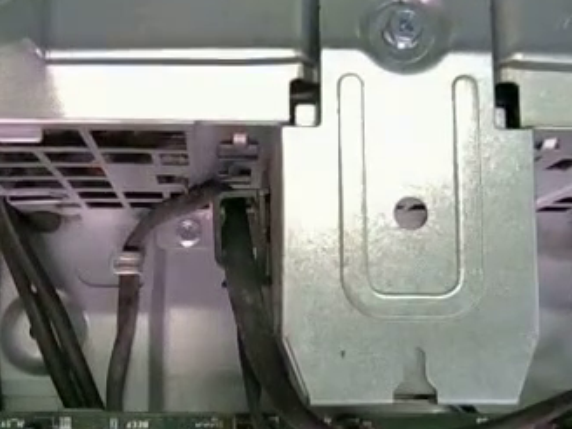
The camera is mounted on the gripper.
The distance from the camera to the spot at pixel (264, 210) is 148 millimeters.
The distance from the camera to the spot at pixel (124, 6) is 135 millimeters.
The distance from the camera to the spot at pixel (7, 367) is 212 millimeters.
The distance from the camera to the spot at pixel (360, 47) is 139 millimeters.
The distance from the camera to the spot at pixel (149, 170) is 170 millimeters.
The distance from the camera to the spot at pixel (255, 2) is 138 millimeters.
